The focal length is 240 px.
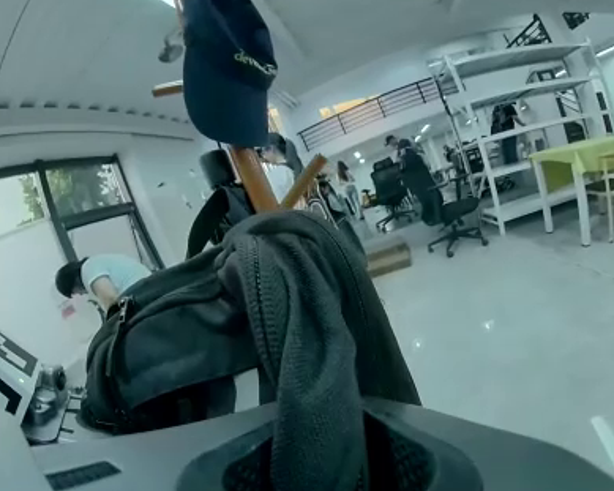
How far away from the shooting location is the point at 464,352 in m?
0.947

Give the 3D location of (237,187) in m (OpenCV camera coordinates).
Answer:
(-0.091, -0.077, 0.313)

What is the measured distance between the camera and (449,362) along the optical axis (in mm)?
945

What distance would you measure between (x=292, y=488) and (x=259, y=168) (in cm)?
31.4

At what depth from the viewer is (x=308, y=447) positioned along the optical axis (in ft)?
0.218

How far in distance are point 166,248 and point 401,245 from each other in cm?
260.9

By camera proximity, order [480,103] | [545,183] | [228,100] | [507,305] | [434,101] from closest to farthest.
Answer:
[228,100], [507,305], [545,183], [480,103], [434,101]

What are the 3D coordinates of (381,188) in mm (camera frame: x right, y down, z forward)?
(1058, -847, 3350)

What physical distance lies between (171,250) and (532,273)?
3.244m

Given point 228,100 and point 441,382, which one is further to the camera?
point 441,382

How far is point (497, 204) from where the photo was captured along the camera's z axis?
1.975 meters

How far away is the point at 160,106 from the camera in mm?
2515

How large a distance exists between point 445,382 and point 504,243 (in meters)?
1.645

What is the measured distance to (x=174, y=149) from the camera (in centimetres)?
299.0

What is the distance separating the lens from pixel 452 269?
71.78 inches

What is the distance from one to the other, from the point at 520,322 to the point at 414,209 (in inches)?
97.97

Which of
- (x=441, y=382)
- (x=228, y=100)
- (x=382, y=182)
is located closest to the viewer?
(x=228, y=100)

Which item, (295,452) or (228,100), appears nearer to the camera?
(295,452)

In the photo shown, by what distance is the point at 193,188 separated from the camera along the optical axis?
2524 mm

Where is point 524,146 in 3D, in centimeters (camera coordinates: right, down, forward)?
(431.3, -223.1, 359.4)

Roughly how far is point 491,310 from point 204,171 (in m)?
1.533

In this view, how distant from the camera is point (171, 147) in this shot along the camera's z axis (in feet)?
9.686

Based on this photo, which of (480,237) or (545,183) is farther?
(480,237)
